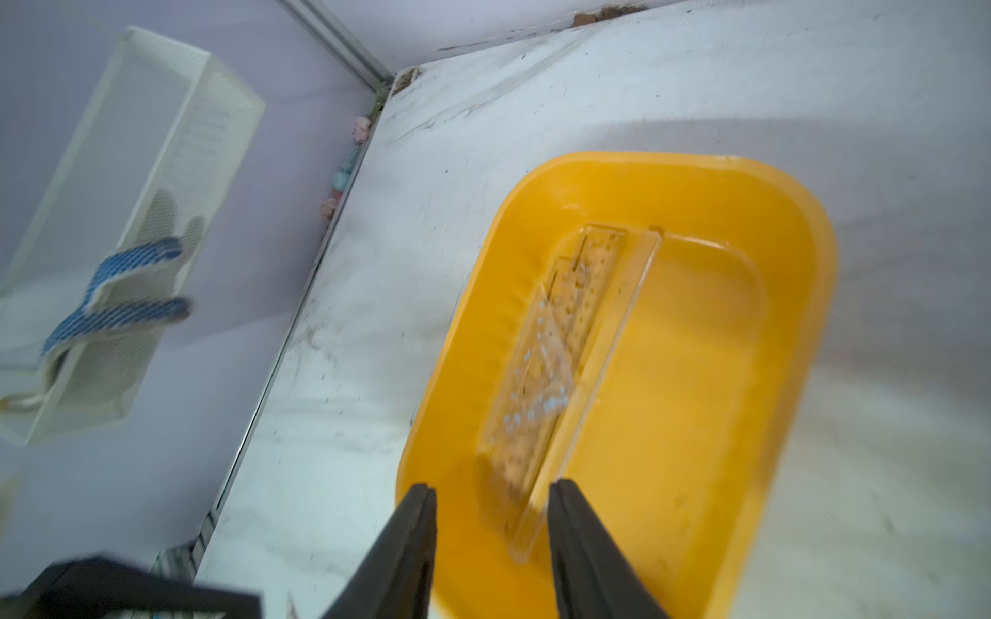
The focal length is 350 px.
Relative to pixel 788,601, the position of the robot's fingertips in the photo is higher.
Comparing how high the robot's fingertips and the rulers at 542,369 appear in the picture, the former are lower.
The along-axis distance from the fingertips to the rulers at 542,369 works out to 139 millimetres.
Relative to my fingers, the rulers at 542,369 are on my right.
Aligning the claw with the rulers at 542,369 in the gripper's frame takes 36 millimetres right and 62 millimetres down.
